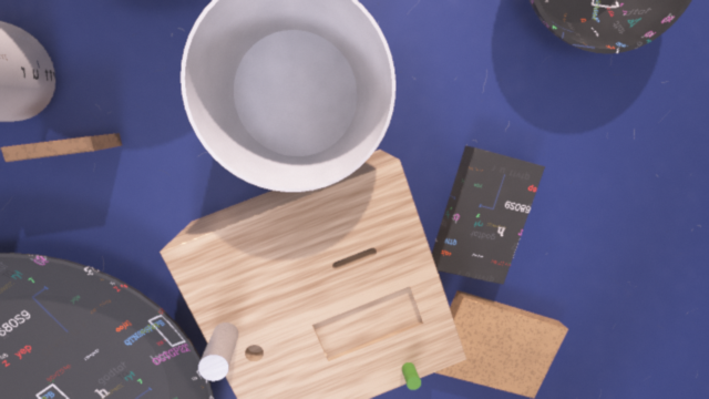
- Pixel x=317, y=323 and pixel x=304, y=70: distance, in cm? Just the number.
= 18.5
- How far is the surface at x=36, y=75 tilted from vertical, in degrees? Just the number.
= 0
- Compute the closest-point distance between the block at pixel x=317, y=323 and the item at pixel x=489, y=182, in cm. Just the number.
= 0.8
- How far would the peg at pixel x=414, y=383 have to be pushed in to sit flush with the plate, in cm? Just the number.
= 1.6
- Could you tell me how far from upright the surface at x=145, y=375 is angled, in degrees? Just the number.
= 90
